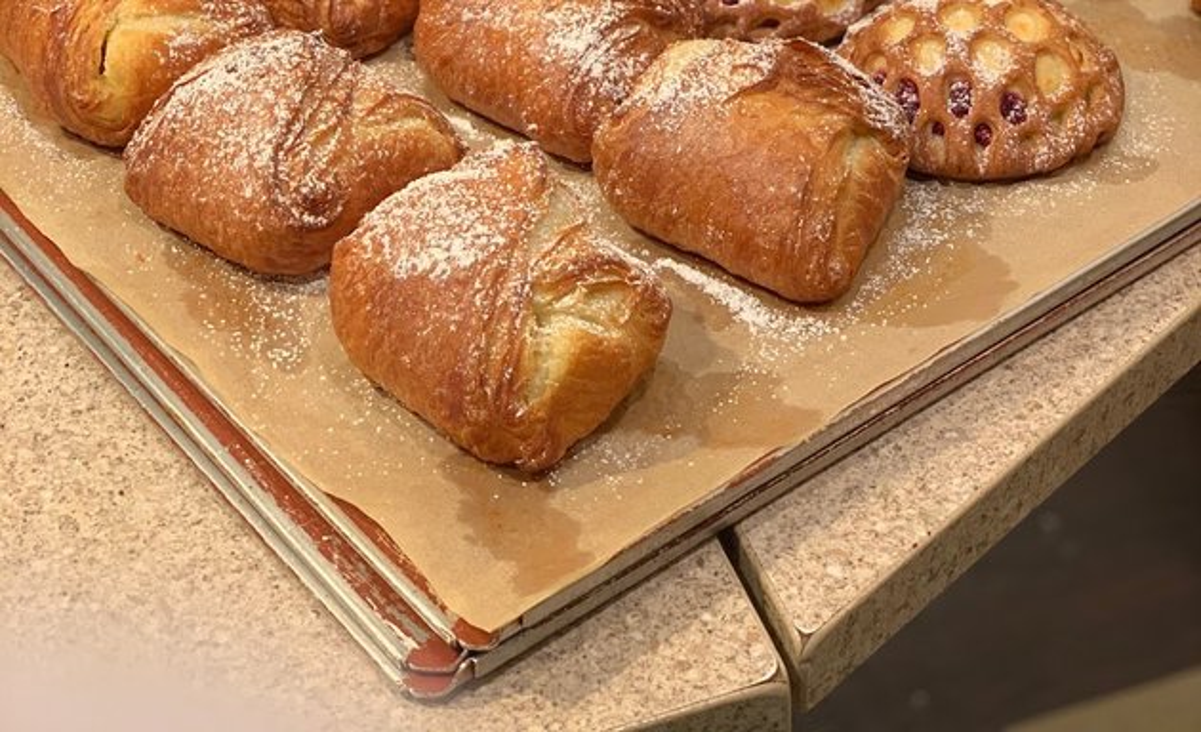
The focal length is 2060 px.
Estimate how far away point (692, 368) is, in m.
0.620
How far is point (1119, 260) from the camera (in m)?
0.648
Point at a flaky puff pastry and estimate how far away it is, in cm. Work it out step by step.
Pixel: (494, 307)
Edges: (361, 227), (628, 391)
Size in the image = sqrt((628 - 361)^2 + (391 - 227)^2) = 313 px
True size ≈ 9.0 cm
Distance = focal length * true size / size in the image = 2060 * 9.0 / 313 = 59.2 cm
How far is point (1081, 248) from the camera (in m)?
0.651
